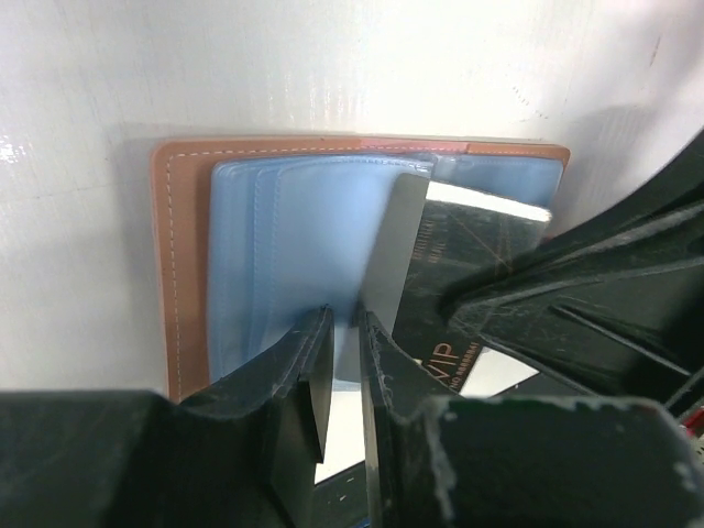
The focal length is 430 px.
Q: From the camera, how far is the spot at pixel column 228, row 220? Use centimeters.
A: 11.7
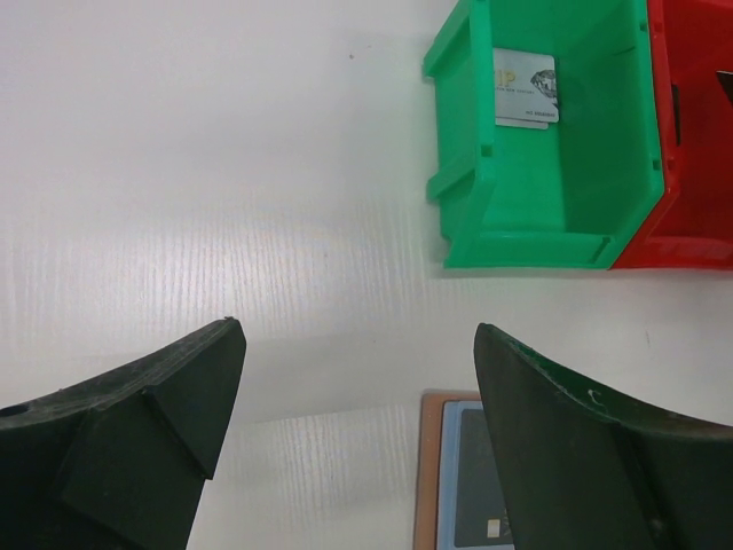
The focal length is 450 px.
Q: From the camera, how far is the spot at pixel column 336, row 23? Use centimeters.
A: 31.0
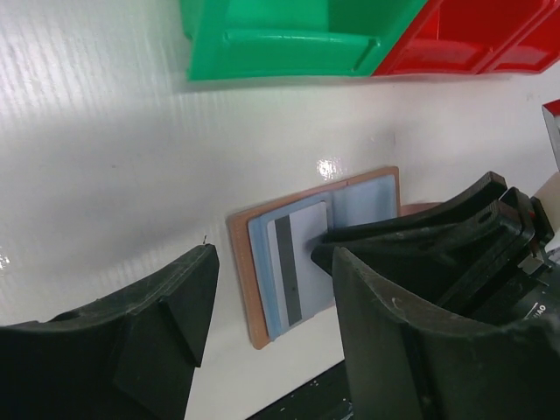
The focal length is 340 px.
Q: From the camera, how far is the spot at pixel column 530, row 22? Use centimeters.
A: 23.5
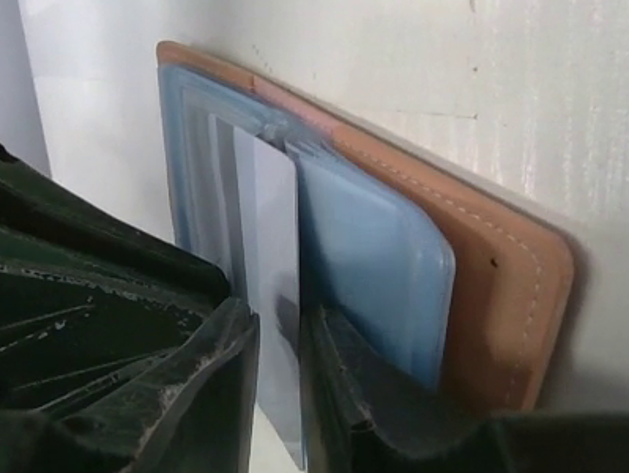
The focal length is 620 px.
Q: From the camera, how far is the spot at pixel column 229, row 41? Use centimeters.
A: 17.6
